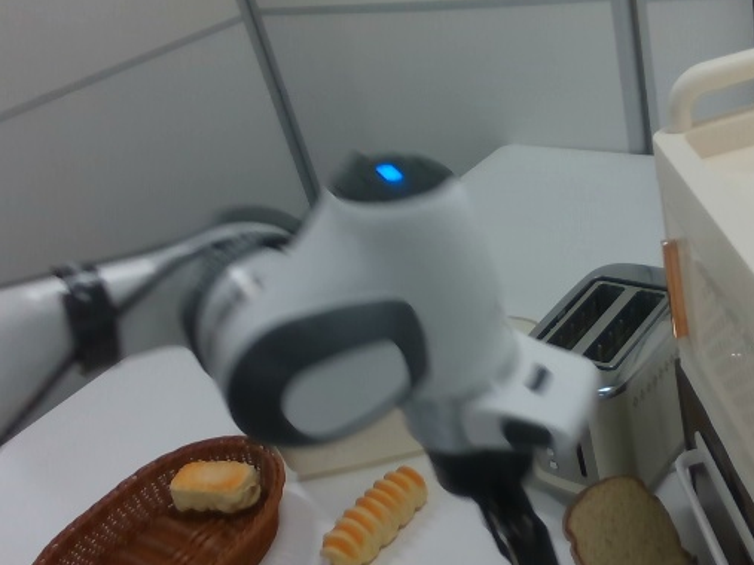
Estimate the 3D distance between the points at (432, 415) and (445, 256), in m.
0.11
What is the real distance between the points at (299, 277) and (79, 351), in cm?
15.2
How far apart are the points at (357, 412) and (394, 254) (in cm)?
8.8
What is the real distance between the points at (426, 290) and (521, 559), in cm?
21.0
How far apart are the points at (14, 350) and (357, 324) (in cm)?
19.3
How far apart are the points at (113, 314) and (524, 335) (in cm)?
25.0
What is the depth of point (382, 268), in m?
0.48
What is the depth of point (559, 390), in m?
0.55
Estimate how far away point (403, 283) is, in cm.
48.4
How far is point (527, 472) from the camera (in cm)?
60.7
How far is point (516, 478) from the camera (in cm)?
60.1
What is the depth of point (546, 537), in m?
0.59
